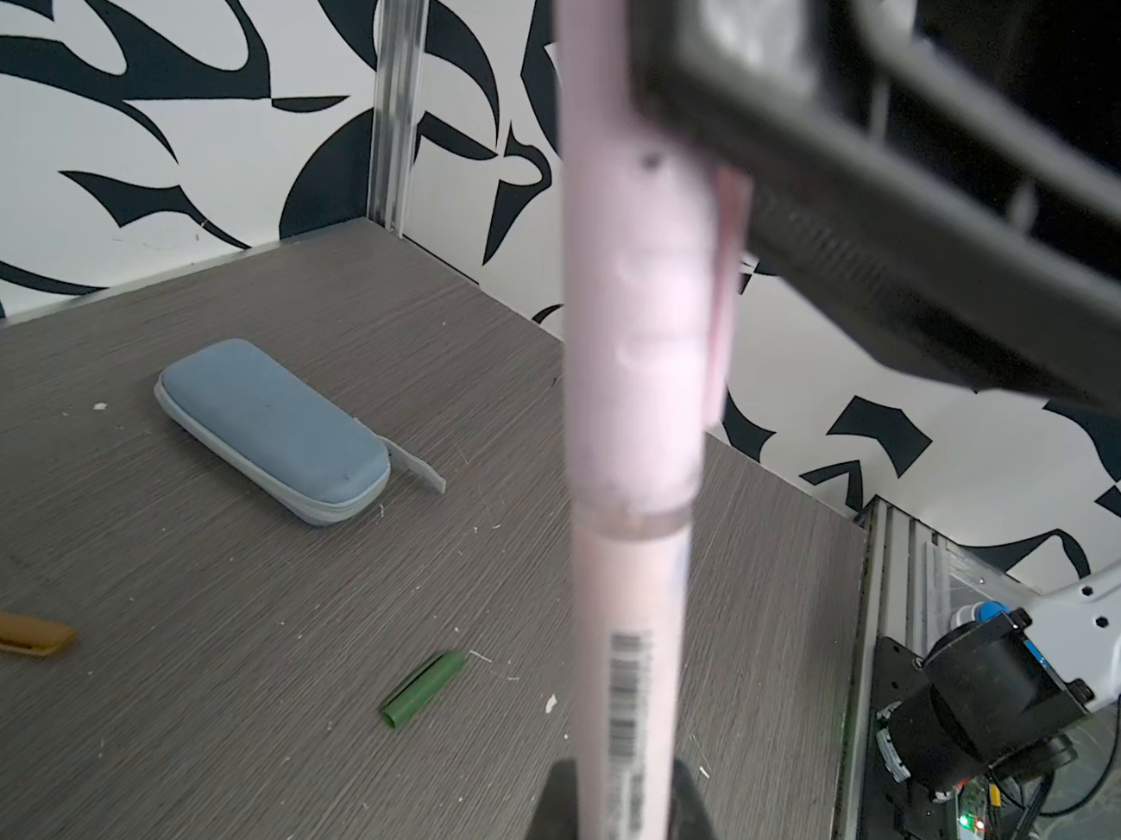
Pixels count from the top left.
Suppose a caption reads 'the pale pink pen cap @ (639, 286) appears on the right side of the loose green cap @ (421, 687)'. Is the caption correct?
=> yes
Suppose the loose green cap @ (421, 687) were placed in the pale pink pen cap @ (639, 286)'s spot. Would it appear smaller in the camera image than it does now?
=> no
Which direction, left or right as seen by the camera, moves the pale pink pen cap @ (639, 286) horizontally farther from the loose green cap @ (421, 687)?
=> right
